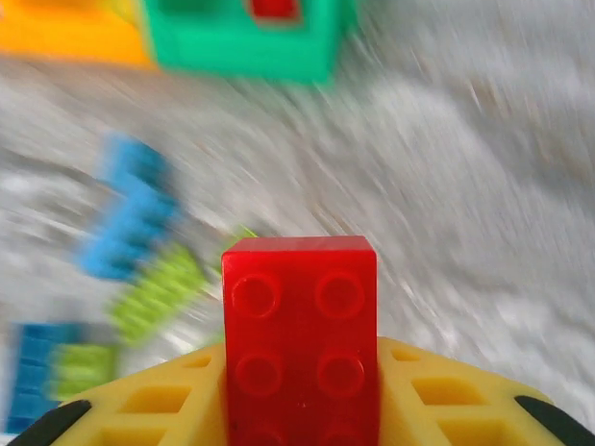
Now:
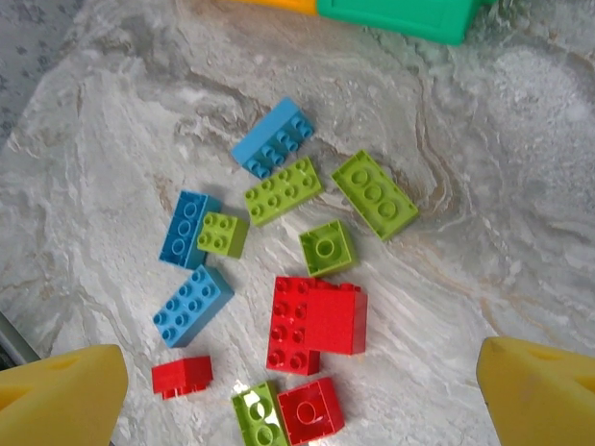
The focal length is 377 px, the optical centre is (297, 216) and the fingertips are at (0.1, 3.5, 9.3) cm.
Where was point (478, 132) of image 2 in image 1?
[372, 181]
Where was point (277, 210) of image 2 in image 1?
[156, 325]
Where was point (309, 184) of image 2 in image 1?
[187, 281]
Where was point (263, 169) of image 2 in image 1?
[124, 269]
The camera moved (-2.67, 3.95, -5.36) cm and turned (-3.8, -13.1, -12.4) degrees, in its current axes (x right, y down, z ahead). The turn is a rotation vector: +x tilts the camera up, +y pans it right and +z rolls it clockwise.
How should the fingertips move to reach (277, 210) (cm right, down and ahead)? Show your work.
In image 1: (156, 325)
Lens distortion: small
With the camera's turn undone = (156, 325) rotated by (3.8, 13.1, 12.4) degrees = (233, 271)
Disparity in y = 271 − 210 = 61 px
Pixels from centre = 271 − 216 = 55 px
Depth = (focal length × move down − pixels from centre × move ahead) / disparity = (377 × 3.95 − 55 × (-5.36)) / 61 = (1489.15 − (-294.8)) / 61 = 1783.95 / 61 = 29.2 cm
Right of the camera = (x − centre x) × depth / focal length = (277 − 297) × 29.2 / 377 = -1.5 cm
Down from the camera = (y − centre y) × depth / focal length = (210 − 216) × 29.2 / 377 = -0.5 cm
Offset = (right, down, depth) − fingertips = (-1.5, -0.5, 29.2) − (0.1, 3.5, 9.3) = (-1.6, -4.0, 19.9) cm
Between the fingers? no
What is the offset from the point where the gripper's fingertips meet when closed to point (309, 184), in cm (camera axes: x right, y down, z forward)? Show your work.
In image 1: (187, 281)
Lens distortion: small
With the camera's turn undone = (187, 281) rotated by (3.8, 13.1, 12.4) degrees = (268, 239)
Disparity in y = 239 − 184 = 55 px
Pixels from centre = 239 − 216 = 23 px
Depth = (focal length × move down − pixels from centre × move ahead) / disparity = (377 × 3.95 − 23 × (-5.36)) / 55 = (1489.15 − (-123.28)) / 55 = 1612.43 / 55 = 29.3 cm
Right of the camera = (x − centre x) × depth / focal length = (309 − 297) × 29.3 / 377 = 0.9 cm
Down from the camera = (y − centre y) × depth / focal length = (184 − 216) × 29.3 / 377 = -2.5 cm
Offset = (right, down, depth) − fingertips = (0.9, -2.5, 29.3) − (0.1, 3.5, 9.3) = (0.8, -6.0, 20.0) cm
Between the fingers? no
